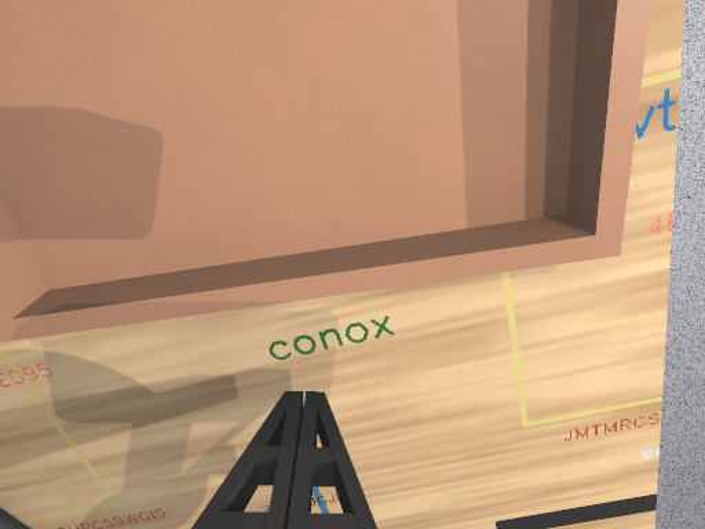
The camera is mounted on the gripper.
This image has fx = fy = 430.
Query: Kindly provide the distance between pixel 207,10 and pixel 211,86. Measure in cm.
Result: 1.3 cm
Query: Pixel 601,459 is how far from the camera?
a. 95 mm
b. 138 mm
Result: b
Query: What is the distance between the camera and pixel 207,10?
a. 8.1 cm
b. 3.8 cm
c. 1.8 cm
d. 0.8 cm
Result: a
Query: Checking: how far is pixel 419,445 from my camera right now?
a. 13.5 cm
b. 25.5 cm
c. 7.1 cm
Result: a
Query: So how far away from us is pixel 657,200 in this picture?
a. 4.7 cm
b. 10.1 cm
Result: b
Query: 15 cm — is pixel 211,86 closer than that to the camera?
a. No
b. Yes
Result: b
